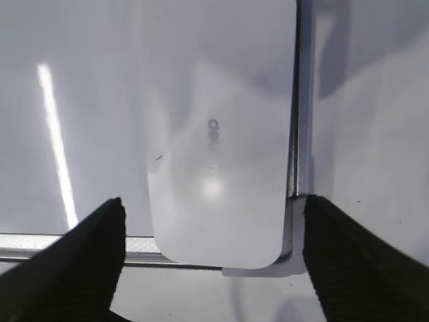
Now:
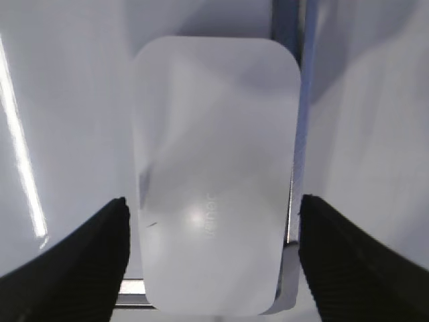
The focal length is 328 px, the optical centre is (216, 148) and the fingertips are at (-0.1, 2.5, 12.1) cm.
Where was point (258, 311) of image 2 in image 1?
[264, 263]
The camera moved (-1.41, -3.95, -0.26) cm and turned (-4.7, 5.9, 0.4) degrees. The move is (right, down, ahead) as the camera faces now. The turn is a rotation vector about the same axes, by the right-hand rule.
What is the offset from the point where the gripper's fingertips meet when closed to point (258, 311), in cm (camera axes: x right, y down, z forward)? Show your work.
Match in image 1: (264, 263)
Lens distortion: small
Corrected for the turn = (264, 263) rotated by (4.7, -5.9, -0.4) degrees = (230, 232)
Disparity in y = 232 − 311 = -79 px
Pixels from centre = 232 − 148 = 84 px
Depth = (focal length × move down − pixels from centre × move ahead) ÷ disparity = (328 × (-3.95) − 84 × (-0.26)) ÷ (-79) = (-1295.6 − (-21.84)) ÷ (-79) = -1273.76 ÷ (-79) = 16.1 cm
Right of the camera = (x − centre x) × depth ÷ focal length = (258 − 216) × 16.1 ÷ 328 = 2.1 cm
Down from the camera = (y − centre y) × depth ÷ focal length = (311 − 148) × 16.1 ÷ 328 = 8.0 cm
Offset = (right, down, depth) − fingertips = (2.1, 8.0, 16.1) − (-0.1, 2.5, 12.1) = (2.2, 5.5, 4.0) cm
Between the fingers? no
